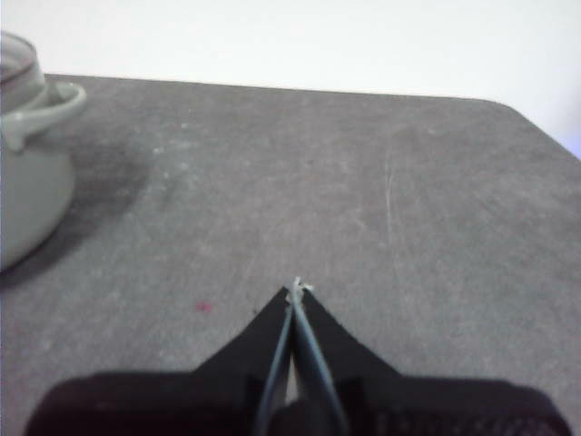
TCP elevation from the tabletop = 5.3 inches
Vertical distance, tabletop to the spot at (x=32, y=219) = 1.7 inches
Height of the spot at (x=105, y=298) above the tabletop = 0.0 inches
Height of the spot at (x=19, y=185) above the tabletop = 2.8 inches
